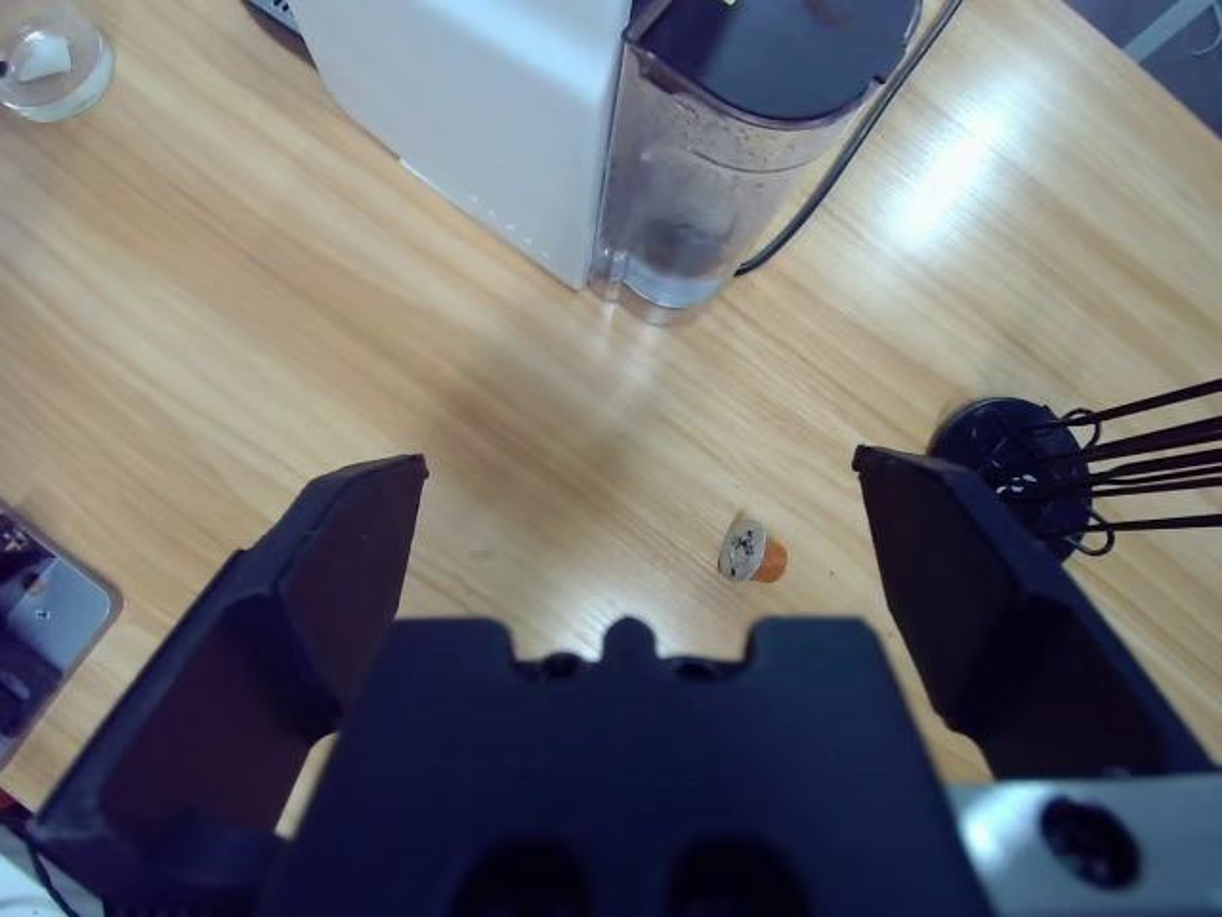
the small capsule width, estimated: 3.8 centimeters
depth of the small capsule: 32.2 centimeters
